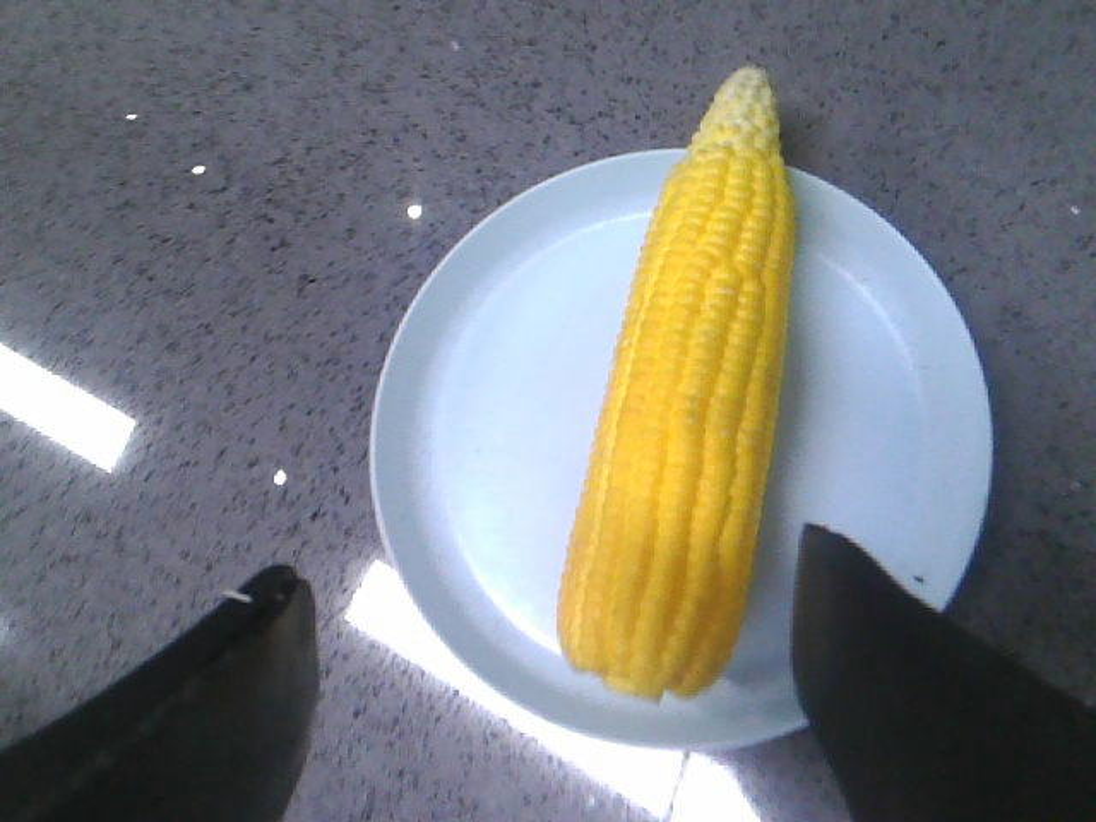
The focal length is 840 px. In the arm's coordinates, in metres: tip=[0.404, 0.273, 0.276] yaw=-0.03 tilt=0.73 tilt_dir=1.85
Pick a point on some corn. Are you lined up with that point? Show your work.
Corn: pixel (663, 538)
Where the gripper would land if lowered vertically: (672, 646)
Error right in the picture ≈ 0.001 m
Error up in the picture ≈ 0.027 m
Picture right, in the arm's axes = (cos(yaw), sin(yaw)) = (cos(-0.03), sin(-0.03)) = (1.000, -0.030)
Picture up, in the arm's axes = (-sin(yaw), cos(yaw)) = (0.030, 1.000)
Move = error right × picture right + error up × picture up = 0.001 × (1.000, -0.030) + 0.027 × (0.030, 1.000) = (0.002, 0.027) m
New position = tip + move = (0.404, 0.273) + (0.002, 0.027) = (0.406, 0.300) m
Length of the move = √(0.002² + 0.027²) = 0.027 m
Lined up (within 0.02 m)? 0.027 ≥ 0.02, so no
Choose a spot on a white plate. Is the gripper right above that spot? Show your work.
White plate: pixel (497, 369)
Where the gripper would land if lowered vertically: (672, 646)
Error right in the picture ≈ -0.058 m
Error up in the picture ≈ 0.093 m
Picture right, in the arm's axes = (cos(yaw), sin(yaw)) = (cos(-0.03), sin(-0.03)) = (1.000, -0.030)
Picture up, in the arm's axes = (-sin(yaw), cos(yaw)) = (0.030, 1.000)
Move = error right × picture right + error up × picture up = -0.058 × (1.000, -0.030) + 0.093 × (0.030, 1.000) = (-0.055, 0.095) m
New position = tip + move = (0.404, 0.273) + (-0.055, 0.095) = (0.349, 0.368) m
Length of the move = √((-0.055)² + 0.095²) = 0.110 m
Lined up (within 0.02 m)? 0.110 ≥ 0.02, so no
